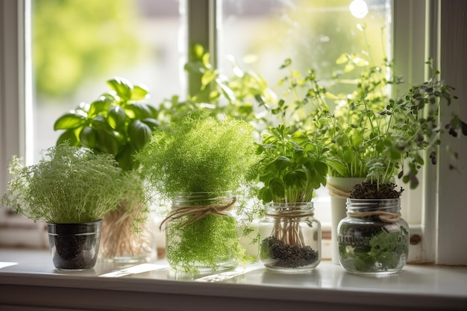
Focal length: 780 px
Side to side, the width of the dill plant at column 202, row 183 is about 0.148m.
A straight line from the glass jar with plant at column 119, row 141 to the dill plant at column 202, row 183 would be 0.200m long.
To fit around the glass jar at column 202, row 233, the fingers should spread 0.105m.
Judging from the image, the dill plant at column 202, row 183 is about 0.237m long.
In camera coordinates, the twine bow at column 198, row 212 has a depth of 1.147m.
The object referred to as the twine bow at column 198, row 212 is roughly 0.115m long.
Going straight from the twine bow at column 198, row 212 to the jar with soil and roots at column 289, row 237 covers 0.141m.
